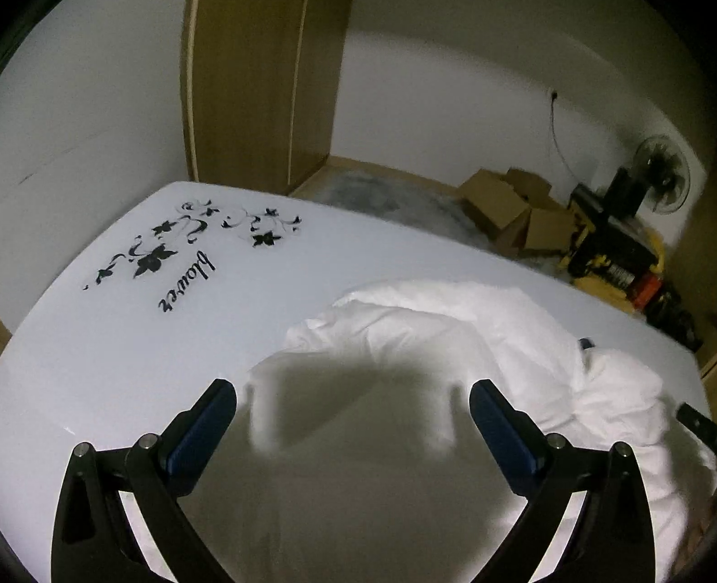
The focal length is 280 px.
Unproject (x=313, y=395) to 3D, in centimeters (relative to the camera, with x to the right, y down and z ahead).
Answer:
(-3.1, 7.2, 18.3)

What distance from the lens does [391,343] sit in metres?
0.21

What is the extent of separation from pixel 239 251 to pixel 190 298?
90 millimetres

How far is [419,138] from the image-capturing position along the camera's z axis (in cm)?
138.0

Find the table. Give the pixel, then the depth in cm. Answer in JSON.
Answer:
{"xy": [131, 358], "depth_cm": 18.6}

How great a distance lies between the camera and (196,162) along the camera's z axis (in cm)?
53.3

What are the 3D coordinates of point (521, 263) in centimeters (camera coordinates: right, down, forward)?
(72.6, -12.9, 108.5)

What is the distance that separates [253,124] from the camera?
704 mm

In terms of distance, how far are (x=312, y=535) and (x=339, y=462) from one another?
0.05m

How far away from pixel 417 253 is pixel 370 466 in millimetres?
265

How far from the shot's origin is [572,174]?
1.17 metres

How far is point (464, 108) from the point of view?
1.18m

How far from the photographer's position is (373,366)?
203 millimetres

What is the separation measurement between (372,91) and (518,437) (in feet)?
5.45

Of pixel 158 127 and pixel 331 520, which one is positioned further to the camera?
pixel 158 127

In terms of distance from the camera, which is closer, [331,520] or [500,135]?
[331,520]

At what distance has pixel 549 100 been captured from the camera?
960 mm

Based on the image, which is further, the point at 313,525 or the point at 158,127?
the point at 158,127
